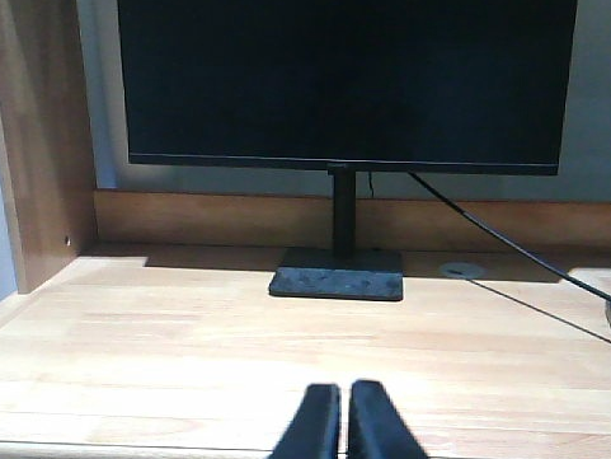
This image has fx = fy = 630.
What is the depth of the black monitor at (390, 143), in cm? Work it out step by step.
Actual size ~ 52.8 cm
Edges: (128, 143), (560, 143)
Size in pixels = 560 - 128 = 432 px
Depth = focal length * actual size / size in pixels = 630 * 52.8 / 432 = 77.0 cm
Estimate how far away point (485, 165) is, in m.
0.776
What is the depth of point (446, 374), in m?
0.614
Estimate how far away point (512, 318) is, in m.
0.742
